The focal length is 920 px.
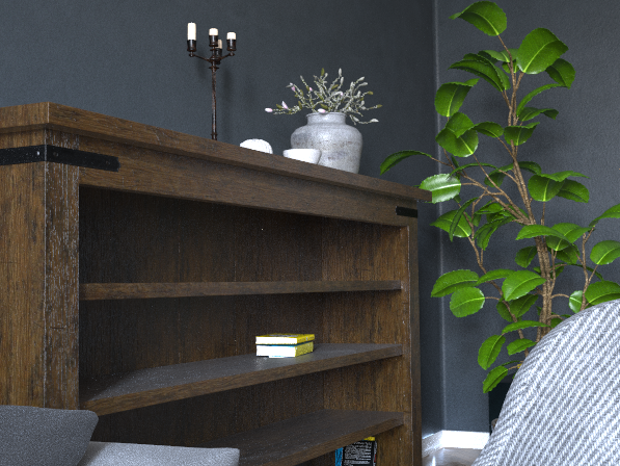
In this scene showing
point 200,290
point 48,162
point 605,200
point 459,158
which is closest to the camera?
point 48,162

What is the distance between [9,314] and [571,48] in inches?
135

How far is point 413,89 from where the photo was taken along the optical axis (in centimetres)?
452

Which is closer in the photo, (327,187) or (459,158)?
(327,187)

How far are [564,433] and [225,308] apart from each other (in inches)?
69.3

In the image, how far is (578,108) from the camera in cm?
443

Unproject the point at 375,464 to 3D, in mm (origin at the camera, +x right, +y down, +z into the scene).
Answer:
(240, 843, 3357)

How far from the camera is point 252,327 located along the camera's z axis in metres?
3.05

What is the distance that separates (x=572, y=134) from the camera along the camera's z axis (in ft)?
14.6

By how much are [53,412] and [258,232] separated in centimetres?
180

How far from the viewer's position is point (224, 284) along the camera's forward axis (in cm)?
229

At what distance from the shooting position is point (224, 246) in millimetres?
2926

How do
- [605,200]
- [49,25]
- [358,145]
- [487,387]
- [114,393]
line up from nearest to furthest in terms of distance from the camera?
[114,393] < [49,25] < [358,145] < [487,387] < [605,200]

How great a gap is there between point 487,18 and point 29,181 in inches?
89.2

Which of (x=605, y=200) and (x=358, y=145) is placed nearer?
(x=358, y=145)

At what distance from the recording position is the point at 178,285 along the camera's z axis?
2.13 meters

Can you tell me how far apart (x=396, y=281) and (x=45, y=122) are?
5.83ft

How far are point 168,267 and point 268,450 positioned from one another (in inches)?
23.2

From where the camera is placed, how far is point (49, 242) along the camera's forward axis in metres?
1.73

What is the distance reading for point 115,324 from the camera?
2.46m

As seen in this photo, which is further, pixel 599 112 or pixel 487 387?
pixel 599 112

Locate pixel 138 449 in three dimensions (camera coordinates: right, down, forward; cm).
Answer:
(-25, 32, 138)

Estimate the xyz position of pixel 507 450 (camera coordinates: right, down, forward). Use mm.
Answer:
(263, 290, 1213)
